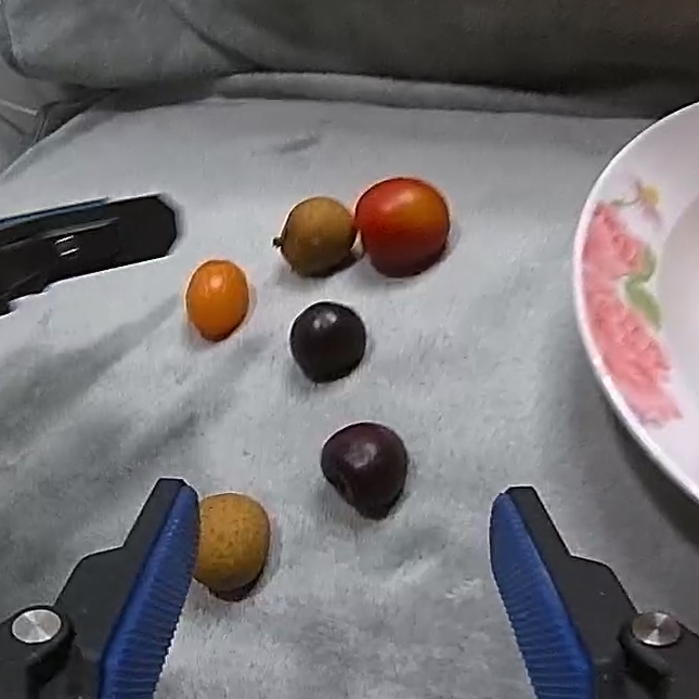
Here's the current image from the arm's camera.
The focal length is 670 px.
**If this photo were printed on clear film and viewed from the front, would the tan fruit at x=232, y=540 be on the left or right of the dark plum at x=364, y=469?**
left

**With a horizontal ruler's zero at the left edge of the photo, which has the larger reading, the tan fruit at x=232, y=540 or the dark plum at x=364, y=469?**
the dark plum

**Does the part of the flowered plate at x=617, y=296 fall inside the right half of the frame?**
yes

